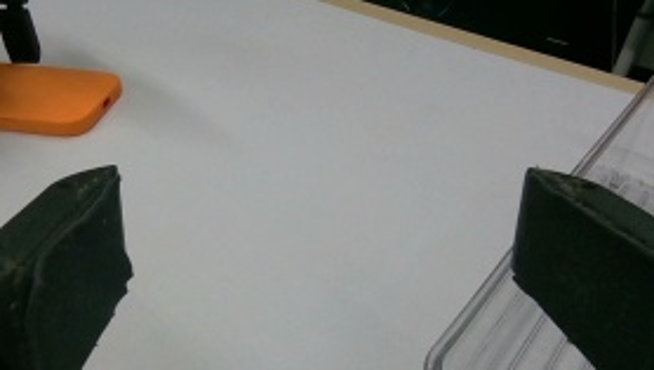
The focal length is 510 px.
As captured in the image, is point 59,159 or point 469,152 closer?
point 59,159

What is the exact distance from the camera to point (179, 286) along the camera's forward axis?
0.217m

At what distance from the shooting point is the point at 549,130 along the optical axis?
360 millimetres

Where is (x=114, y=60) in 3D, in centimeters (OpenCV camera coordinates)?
(-17.2, -10.0, 39.2)

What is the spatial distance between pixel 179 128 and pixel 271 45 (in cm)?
15.8

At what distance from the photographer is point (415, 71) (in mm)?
421

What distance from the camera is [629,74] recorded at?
1.585 metres

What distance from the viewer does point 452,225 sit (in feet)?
0.881

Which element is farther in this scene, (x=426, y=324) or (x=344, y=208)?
(x=344, y=208)

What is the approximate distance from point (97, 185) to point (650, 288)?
0.083m

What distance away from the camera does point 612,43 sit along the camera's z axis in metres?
1.731

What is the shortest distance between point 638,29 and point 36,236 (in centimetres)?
176.2

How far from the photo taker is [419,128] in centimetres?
34.7

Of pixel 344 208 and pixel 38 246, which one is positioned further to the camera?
pixel 344 208

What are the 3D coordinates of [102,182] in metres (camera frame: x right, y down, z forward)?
(-0.038, 0.000, 0.083)

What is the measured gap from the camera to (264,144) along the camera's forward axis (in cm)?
31.4

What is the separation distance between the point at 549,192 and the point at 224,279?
160 mm

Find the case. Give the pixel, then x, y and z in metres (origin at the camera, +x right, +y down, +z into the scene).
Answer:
[15, 97], at (-0.202, -0.056, 0.309)
